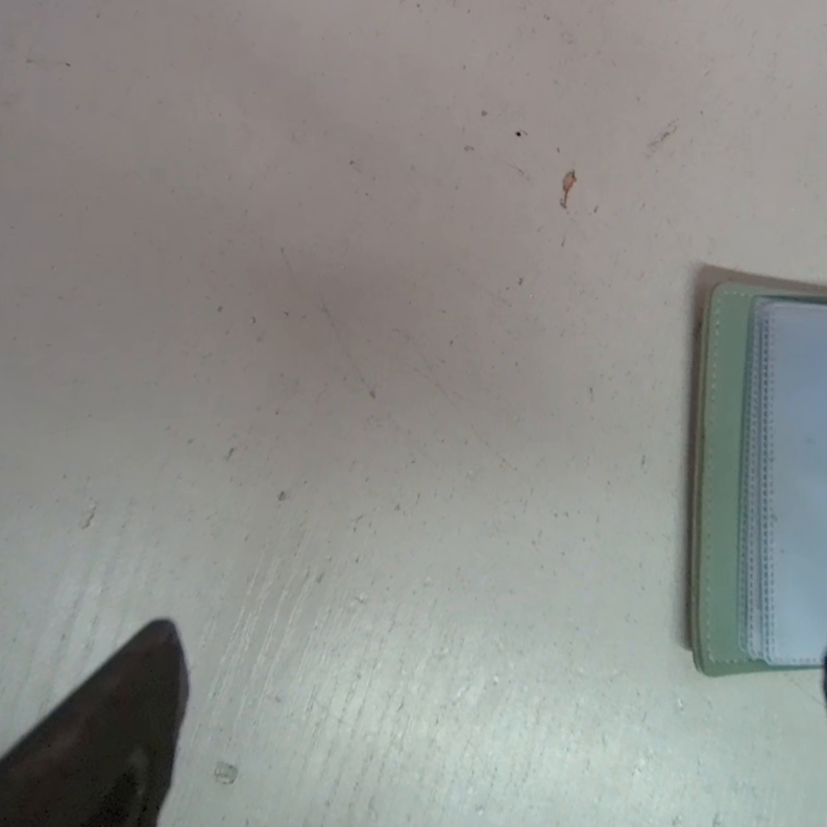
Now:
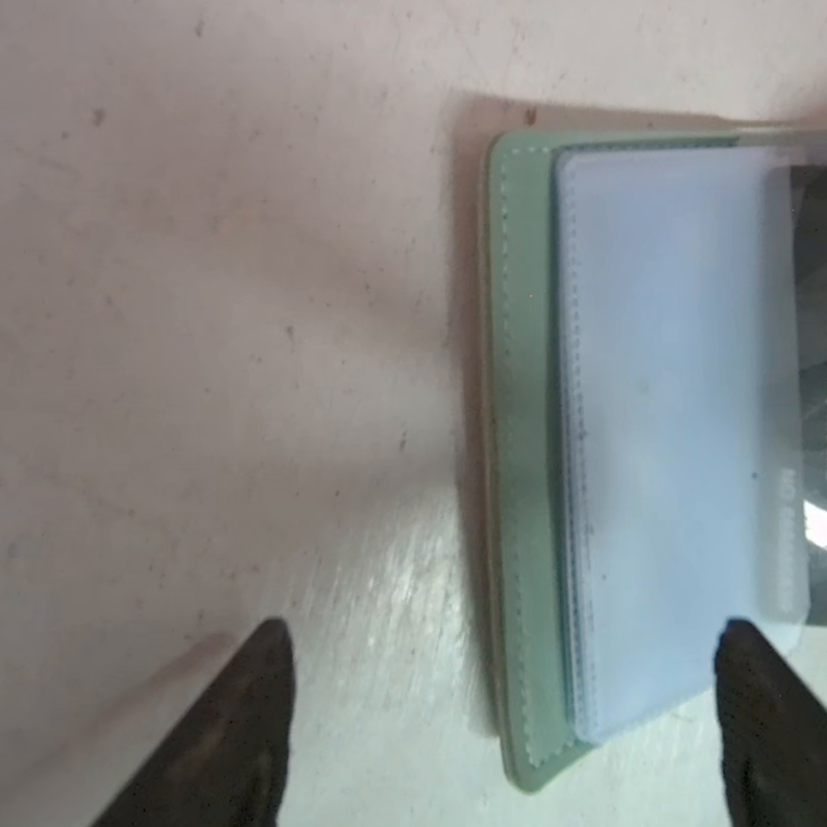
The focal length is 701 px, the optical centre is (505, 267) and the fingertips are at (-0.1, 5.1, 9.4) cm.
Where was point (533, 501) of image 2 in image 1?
[726, 494]
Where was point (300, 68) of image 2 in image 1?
[605, 261]
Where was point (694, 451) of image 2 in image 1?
out of view
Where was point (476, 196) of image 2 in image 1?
[701, 316]
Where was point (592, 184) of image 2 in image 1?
[780, 317]
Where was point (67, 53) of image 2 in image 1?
[511, 254]
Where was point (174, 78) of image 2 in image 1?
[551, 265]
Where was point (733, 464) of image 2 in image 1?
out of view
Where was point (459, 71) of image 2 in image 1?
[681, 261]
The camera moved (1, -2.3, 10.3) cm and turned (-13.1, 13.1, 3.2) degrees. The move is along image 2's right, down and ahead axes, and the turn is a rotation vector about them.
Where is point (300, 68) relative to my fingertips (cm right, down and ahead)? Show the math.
In image 1: (605, 261)
Lens distortion: small
Without the rotation = (605, 261) rotated by (13.1, -13.1, -3.2) degrees = (439, 96)
Parallax in x = 439 - 300 = 139 px
Pixels from centre = 439 - 505 = -66 px
Depth = (focal length × move right - pixels from centre × move ahead) / parallax = (701 × 1 - (-66) × 10.3) / 139 = (701 - (-679.8)) / 139 = 1380.8 / 139 = 9.9 cm
Right of the camera ≈ -2.9 cm
Down from the camera ≈ -2.6 cm
From the fingertips = (right, down, depth) - fingertips = (-2.9, -2.6, 9.9) - (-0.1, 5.1, 9.4) = (-2.8, -7.7, 0.5) cm
Between the fingers? no
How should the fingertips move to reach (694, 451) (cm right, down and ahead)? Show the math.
In image 1: out of view, so can't triangulate
Depth ≈ 13.3 cm
Right of the camera ≈ 3.6 cm
Down from the camera ≈ 3.3 cm
From the fingertips = (right, down, depth) - fingertips = (3.6, 3.3, 13.3) - (-0.1, 5.1, 9.4) = (3.7, -1.8, 3.9) cm
Between the fingers? no
